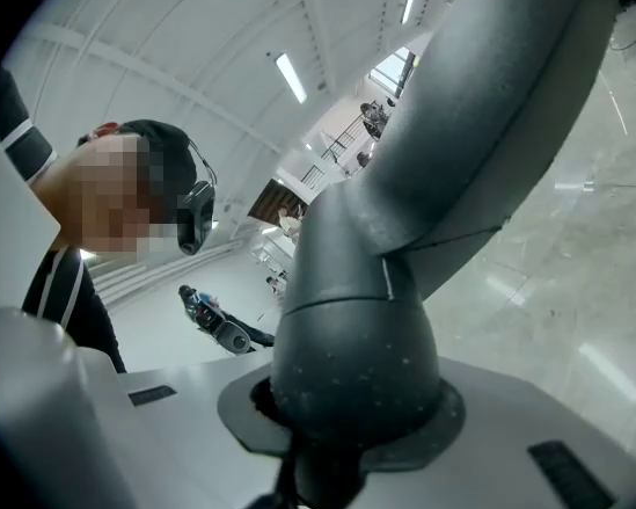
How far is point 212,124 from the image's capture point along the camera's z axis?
207.7 cm

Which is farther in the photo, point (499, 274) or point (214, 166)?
point (214, 166)

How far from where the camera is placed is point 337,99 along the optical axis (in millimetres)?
3207

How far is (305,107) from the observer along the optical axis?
3.209 metres

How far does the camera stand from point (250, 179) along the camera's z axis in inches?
157.23

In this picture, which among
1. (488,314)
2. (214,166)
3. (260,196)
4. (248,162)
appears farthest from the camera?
(260,196)

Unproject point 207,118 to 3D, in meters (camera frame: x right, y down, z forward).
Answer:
(-1.615, -1.882, 1.937)

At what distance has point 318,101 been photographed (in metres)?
3.241

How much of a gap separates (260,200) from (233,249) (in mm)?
1810

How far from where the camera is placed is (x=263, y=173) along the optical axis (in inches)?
158.84

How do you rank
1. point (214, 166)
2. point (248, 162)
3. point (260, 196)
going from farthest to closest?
point (260, 196), point (248, 162), point (214, 166)

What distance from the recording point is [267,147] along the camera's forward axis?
352.4 cm

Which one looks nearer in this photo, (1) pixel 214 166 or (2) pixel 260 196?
(1) pixel 214 166

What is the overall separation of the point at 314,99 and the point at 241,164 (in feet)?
7.043

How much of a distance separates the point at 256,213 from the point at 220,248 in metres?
1.402

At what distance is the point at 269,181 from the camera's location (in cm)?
443.8

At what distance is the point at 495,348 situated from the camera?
26.6 cm

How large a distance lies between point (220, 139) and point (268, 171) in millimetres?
1656

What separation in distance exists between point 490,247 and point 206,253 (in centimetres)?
502.7

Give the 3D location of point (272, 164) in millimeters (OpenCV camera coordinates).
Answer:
(-1131, -2166, 3944)

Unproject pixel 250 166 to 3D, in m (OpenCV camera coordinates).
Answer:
(-1.544, -1.954, 3.624)

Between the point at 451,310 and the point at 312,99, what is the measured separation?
14.750 ft
